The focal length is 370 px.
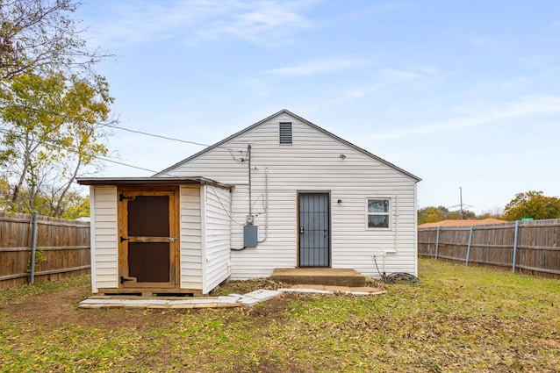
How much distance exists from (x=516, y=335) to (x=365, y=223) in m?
4.90

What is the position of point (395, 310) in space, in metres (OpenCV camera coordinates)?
(1.96, 2.11, 6.23)

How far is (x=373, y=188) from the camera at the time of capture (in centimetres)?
965

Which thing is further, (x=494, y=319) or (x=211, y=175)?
(x=211, y=175)

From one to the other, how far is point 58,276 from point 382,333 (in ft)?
27.9

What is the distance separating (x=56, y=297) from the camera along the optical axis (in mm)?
7000

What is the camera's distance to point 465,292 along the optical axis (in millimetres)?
7906

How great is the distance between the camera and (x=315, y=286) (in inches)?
319

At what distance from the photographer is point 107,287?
6.81 m

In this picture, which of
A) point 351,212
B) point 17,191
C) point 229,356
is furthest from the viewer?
point 17,191

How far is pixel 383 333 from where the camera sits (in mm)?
4930

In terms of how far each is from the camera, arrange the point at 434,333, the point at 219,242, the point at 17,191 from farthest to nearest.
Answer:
the point at 17,191 > the point at 219,242 > the point at 434,333

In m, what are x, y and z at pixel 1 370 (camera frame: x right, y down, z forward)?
(-2.78, 1.84, 3.65)

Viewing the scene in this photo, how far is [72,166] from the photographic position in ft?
55.3

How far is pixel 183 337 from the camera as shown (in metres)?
4.75

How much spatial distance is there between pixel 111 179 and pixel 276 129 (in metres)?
4.50

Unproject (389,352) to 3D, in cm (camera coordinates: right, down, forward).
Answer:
(127, 193, 425)

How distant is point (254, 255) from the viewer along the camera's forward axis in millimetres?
9445

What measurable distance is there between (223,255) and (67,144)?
446 inches

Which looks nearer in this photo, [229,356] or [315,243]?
[229,356]

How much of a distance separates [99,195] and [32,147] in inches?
397

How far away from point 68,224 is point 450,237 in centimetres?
1400

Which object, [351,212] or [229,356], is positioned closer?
[229,356]
